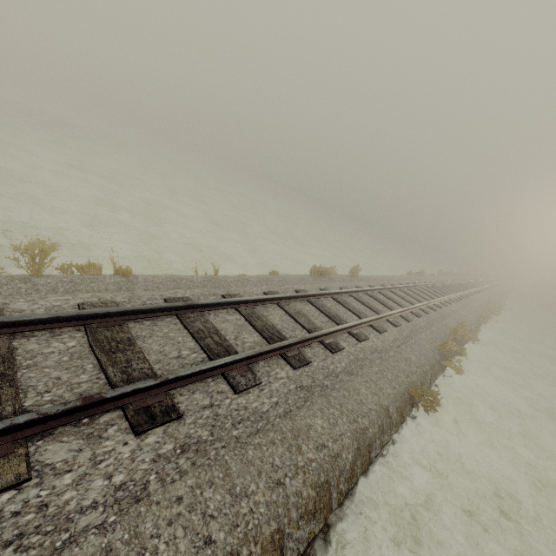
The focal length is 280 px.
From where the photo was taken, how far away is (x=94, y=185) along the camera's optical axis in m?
13.7

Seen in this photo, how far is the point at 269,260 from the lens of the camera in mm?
14859

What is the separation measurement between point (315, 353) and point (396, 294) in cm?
902

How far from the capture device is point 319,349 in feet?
20.2

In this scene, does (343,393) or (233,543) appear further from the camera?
(343,393)

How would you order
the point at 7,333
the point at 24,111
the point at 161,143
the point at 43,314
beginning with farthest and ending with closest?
the point at 161,143 > the point at 24,111 > the point at 43,314 > the point at 7,333

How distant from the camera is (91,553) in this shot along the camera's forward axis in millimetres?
2240

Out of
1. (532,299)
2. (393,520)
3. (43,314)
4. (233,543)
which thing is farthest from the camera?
(532,299)

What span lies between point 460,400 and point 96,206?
1563cm

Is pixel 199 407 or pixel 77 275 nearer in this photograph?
pixel 199 407

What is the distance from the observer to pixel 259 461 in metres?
3.48

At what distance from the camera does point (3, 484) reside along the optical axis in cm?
224

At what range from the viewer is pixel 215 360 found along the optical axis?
420cm

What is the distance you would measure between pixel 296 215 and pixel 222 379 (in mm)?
33200

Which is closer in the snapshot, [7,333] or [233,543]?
[233,543]

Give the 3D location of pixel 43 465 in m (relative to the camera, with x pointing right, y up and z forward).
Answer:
(-2.10, -1.68, 2.49)

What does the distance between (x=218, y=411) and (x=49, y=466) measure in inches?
68.9

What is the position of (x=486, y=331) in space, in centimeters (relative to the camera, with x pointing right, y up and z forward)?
(1489, -382, 1989)

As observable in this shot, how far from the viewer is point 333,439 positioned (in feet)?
14.0

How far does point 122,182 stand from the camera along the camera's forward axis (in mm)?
16391
